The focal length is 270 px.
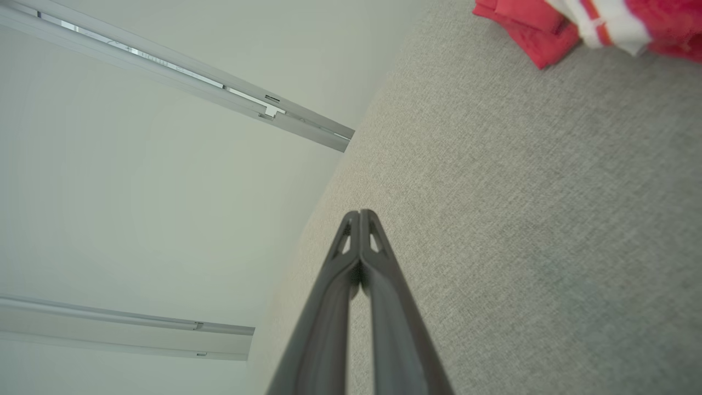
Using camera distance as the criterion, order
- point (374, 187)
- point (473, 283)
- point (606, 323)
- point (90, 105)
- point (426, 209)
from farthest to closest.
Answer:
point (90, 105)
point (374, 187)
point (426, 209)
point (473, 283)
point (606, 323)

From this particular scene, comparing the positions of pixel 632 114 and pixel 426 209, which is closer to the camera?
pixel 632 114

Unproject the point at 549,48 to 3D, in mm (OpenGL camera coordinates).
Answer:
(108, 79, -143)

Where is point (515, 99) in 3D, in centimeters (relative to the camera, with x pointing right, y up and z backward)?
(10.1, 5.9, -16.5)

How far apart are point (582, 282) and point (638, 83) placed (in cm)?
9.0

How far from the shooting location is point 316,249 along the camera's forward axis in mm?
395

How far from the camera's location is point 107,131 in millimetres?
570

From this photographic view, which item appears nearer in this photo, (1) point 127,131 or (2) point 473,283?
(2) point 473,283

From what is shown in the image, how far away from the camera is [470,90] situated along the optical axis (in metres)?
0.203

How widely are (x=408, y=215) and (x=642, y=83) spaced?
15.1cm

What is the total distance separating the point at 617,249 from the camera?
0.105 m

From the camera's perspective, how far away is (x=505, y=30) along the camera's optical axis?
0.618 feet

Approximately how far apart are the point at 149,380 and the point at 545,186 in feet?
4.138

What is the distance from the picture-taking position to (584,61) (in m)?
0.134

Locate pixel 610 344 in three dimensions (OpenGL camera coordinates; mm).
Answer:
(100, -58, -99)

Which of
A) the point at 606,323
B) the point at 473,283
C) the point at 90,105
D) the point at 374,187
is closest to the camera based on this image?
the point at 606,323

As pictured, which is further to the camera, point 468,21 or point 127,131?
point 127,131

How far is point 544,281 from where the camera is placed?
0.407 feet

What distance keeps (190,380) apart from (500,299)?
120.7 cm

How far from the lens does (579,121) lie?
129mm

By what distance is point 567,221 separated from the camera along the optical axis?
123mm

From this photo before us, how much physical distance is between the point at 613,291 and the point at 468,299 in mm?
68

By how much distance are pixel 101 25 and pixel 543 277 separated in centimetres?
74.2
